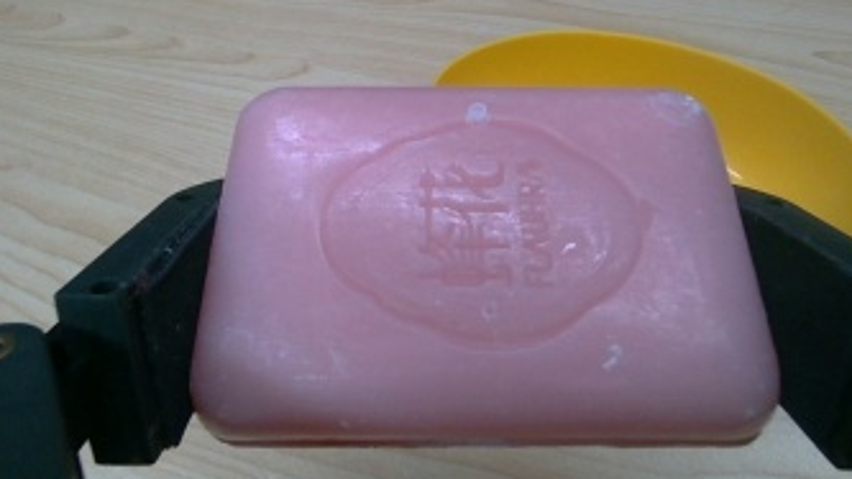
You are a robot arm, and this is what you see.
The shallow yellow dish at <766, 124> — depth? (in centimetres) Round it. Digits only.
17
Check whether the width of the pink soap bar at <484, 267> is under 9 centimetres.
yep
I'd like the real length of the pink soap bar at <484, 267>, please. (in centimetres) Round it. Digits only.
7
